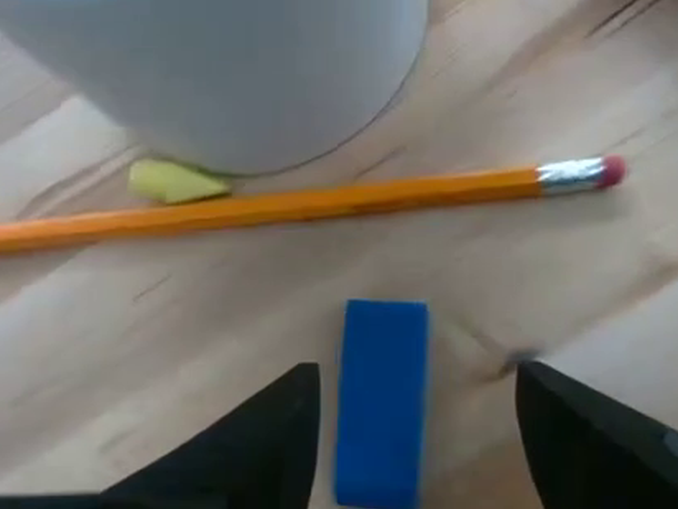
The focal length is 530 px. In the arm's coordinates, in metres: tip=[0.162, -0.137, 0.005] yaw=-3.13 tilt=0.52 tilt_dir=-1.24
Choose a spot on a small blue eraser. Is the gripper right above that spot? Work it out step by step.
Small blue eraser: at (384, 404)
Going straight down, the gripper lands at: (430, 379)
Gap right in the image: about -0.011 m
Gap up in the image: about -0.006 m
Image right, in the arm's axes = (cos(yaw), sin(yaw)) = (cos(-3.13), sin(-3.13)) = (-1.000, -0.012)
Image up, in the arm's axes = (-sin(yaw), cos(yaw)) = (0.012, -1.000)
Move = gap right * image right + gap up * image up = -0.011 * (-1.000, -0.012) + (-0.006) * (0.012, -1.000) = (0.011, 0.006) m
Goal = tip + move = (0.162, -0.137) + (0.011, 0.006) = (0.173, -0.131) m
Length of the move = sqrt(0.011^2 + 0.006^2) = 0.013 m
Lined up (within 0.02 m)? 0.013 < 0.02, so yes
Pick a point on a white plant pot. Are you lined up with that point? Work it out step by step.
White plant pot: at (201, 61)
Going straight down, the gripper lands at: (430, 379)
Gap right in the image: about -0.035 m
Gap up in the image: about 0.054 m
Image right, in the arm's axes = (cos(yaw), sin(yaw)) = (cos(-3.13), sin(-3.13)) = (-1.000, -0.012)
Image up, in the arm's axes = (-sin(yaw), cos(yaw)) = (0.012, -1.000)
Move = gap right * image right + gap up * image up = -0.035 * (-1.000, -0.012) + 0.054 * (0.012, -1.000) = (0.036, -0.054) m
Goal = tip + move = (0.162, -0.137) + (0.036, -0.054) = (0.198, -0.191) m
Length of the move = sqrt(0.036^2 + (-0.054)^2) = 0.065 m
Lined up (within 0.02 m)? 0.065 >= 0.02, so no
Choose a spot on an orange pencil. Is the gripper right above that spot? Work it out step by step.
Orange pencil: at (282, 203)
Going straight down, the gripper lands at: (430, 379)
Gap right in the image: about -0.037 m
Gap up in the image: about 0.043 m
Image right, in the arm's axes = (cos(yaw), sin(yaw)) = (cos(-3.13), sin(-3.13)) = (-1.000, -0.012)
Image up, in the arm's axes = (-sin(yaw), cos(yaw)) = (0.012, -1.000)
Move = gap right * image right + gap up * image up = -0.037 * (-1.000, -0.012) + 0.043 * (0.012, -1.000) = (0.038, -0.043) m
Goal = tip + move = (0.162, -0.137) + (0.038, -0.043) = (0.200, -0.180) m
Length of the move = sqrt(0.038^2 + (-0.043)^2) = 0.057 m
Lined up (within 0.02 m)? 0.057 >= 0.02, so no
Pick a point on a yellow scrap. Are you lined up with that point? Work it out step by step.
Yellow scrap: at (180, 182)
Going straight down, the gripper lands at: (430, 379)
Gap right in the image: about -0.065 m
Gap up in the image: about 0.050 m
Image right, in the arm's axes = (cos(yaw), sin(yaw)) = (cos(-3.13), sin(-3.13)) = (-1.000, -0.012)
Image up, in the arm's axes = (-sin(yaw), cos(yaw)) = (0.012, -1.000)
Move = gap right * image right + gap up * image up = -0.065 * (-1.000, -0.012) + 0.050 * (0.012, -1.000) = (0.066, -0.049) m
Goal = tip + move = (0.162, -0.137) + (0.066, -0.049) = (0.228, -0.186) m
Length of the move = sqrt(0.066^2 + (-0.049)^2) = 0.082 m
Lined up (within 0.02 m)? 0.082 >= 0.02, so no
